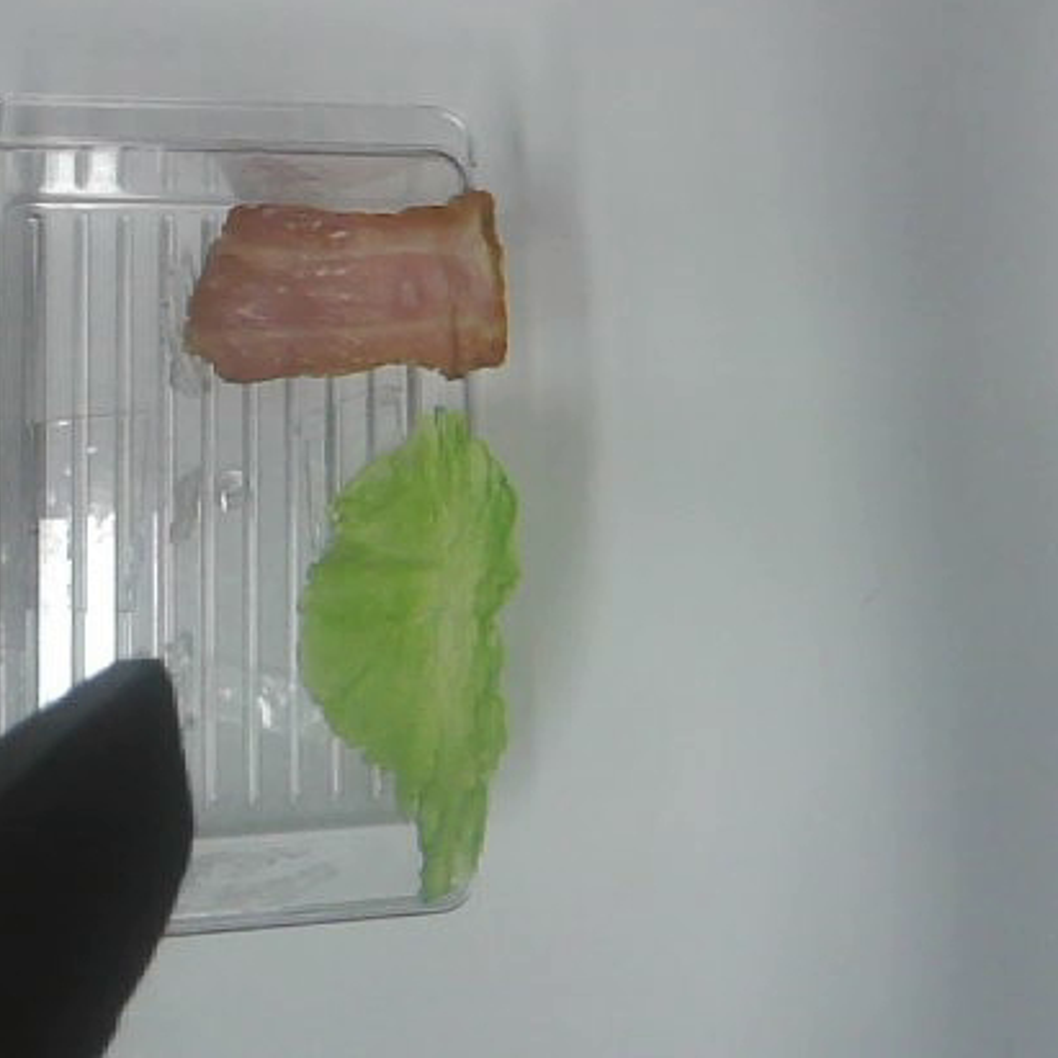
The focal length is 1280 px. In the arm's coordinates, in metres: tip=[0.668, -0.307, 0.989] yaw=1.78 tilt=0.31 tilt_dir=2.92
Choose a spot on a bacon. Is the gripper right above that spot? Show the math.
Bacon: pixel (307, 292)
Spot straight below the gripper: (515, 433)
Gap right in the picture: about -0.057 m
Gap up in the picture: about 0.040 m
Picture right, in the arm's axes = (cos(yaw), sin(yaw)) = (cos(1.78), sin(1.78)) = (-0.208, 0.978)
Picture up, in the arm's axes = (-sin(yaw), cos(yaw)) = (-0.978, -0.208)
Move = gap right * picture right + gap up * picture up = -0.057 * (-0.208, 0.978) + 0.040 * (-0.978, -0.208) = (-0.027, -0.064) m
New position = tip + move = (0.668, -0.307) + (-0.027, -0.064) = (0.641, -0.371) m
Distance to move = sqrt((-0.027)^2 + (-0.064)^2) = 0.069 m
Lined up (within 0.02 m)? 0.069 >= 0.02, so no
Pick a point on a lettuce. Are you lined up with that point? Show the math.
Lettuce: pixel (410, 583)
Spot straight below the gripper: (515, 433)
Gap right in the picture: about -0.029 m
Gap up in the picture: about -0.037 m
Picture right, in the arm's axes = (cos(yaw), sin(yaw)) = (cos(1.78), sin(1.78)) = (-0.208, 0.978)
Picture up, in the arm's axes = (-sin(yaw), cos(yaw)) = (-0.978, -0.208)
Move = gap right * picture right + gap up * picture up = -0.029 * (-0.208, 0.978) + (-0.037) * (-0.978, -0.208) = (0.042, -0.021) m
New position = tip + move = (0.668, -0.307) + (0.042, -0.021) = (0.710, -0.328) m
Distance to move = sqrt(0.042^2 + (-0.021)^2) = 0.047 m
Lined up (within 0.02 m)? 0.047 >= 0.02, so no
